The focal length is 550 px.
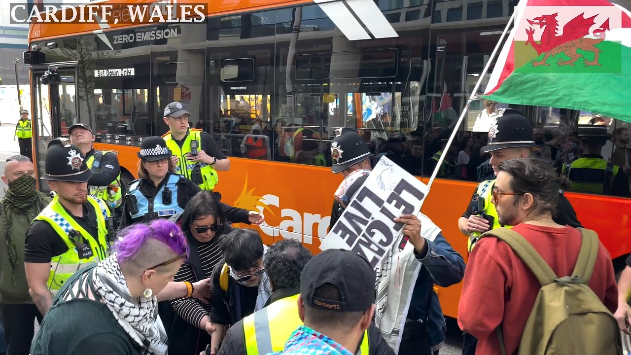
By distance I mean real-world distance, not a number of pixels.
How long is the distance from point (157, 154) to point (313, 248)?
2.17 metres

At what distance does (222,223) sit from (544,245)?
2.03 metres

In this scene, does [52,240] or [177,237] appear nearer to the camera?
[177,237]

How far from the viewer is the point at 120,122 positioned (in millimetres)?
8602

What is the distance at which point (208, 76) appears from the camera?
7027 mm

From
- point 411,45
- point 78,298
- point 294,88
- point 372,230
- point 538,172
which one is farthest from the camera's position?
point 294,88

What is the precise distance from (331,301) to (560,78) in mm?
2294

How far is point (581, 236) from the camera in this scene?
2.30 meters

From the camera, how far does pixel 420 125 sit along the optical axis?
16.3ft

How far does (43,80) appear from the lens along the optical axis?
9781mm

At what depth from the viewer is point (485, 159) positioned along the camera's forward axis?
4578 mm

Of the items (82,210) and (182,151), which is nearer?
(82,210)

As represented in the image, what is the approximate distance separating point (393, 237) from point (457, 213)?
2.14 meters

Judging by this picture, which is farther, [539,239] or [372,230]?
[372,230]

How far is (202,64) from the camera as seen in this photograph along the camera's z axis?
7.12 meters

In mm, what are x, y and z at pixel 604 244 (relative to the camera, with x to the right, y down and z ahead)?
(2096, 484, 3982)

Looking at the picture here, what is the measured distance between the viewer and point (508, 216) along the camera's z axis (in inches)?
95.5

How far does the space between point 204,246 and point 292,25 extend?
330cm

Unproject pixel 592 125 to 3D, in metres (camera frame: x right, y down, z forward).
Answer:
(2.02, -0.38, 4.01)

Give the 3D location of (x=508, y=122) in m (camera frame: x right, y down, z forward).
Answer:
(1.21, -0.35, 3.45)

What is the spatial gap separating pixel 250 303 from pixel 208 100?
456 centimetres

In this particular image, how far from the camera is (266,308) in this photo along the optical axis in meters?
2.08

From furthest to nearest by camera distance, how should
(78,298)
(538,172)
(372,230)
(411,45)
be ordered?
1. (411,45)
2. (372,230)
3. (538,172)
4. (78,298)
